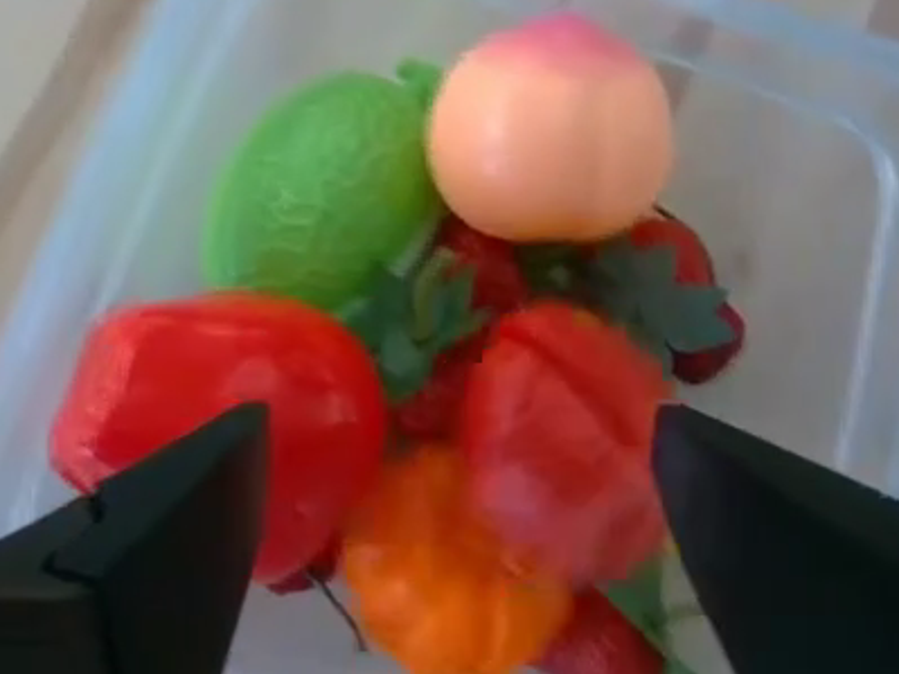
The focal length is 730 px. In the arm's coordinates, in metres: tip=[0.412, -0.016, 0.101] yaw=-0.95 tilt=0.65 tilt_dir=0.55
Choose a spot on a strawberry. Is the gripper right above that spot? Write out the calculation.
Strawberry: at (600, 657)
Spot straight below the gripper: (432, 468)
Offset right in the image ≈ 0.038 m
Offset up in the image ≈ -0.040 m
Image right, in the arm's axes = (cos(yaw), sin(yaw)) = (cos(-0.95), sin(-0.95)) = (0.582, -0.813)
Image up, in the arm's axes = (-sin(yaw), cos(yaw)) = (0.813, 0.582)
Move = offset right · image right + offset up · image up = 0.038 · (0.582, -0.813) + (-0.040) · (0.813, 0.582) = (-0.010, -0.054) m
Goal = tip + move = (0.412, -0.016) + (-0.010, -0.054) = (0.402, -0.070) m
Length of the move = √((-0.010)² + (-0.054)²) = 0.055 m
Lined up (within 0.02 m)? 0.055 ≥ 0.02, so no
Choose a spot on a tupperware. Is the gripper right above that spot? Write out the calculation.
Tupperware: at (830, 185)
Spot straight below the gripper: (432, 468)
Offset right in the image ≈ 0.123 m
Offset up in the image ≈ 0.086 m
Image right, in the arm's axes = (cos(yaw), sin(yaw)) = (cos(-0.95), sin(-0.95)) = (0.582, -0.813)
Image up, in the arm's axes = (-sin(yaw), cos(yaw)) = (0.813, 0.582)
Move = offset right · image right + offset up · image up = 0.123 · (0.582, -0.813) + 0.086 · (0.813, 0.582) = (0.142, -0.050) m
Goal = tip + move = (0.412, -0.016) + (0.142, -0.050) = (0.554, -0.066) m
Length of the move = √(0.142² + (-0.050)²) = 0.151 m
Lined up (within 0.02 m)? 0.151 ≥ 0.02, so no
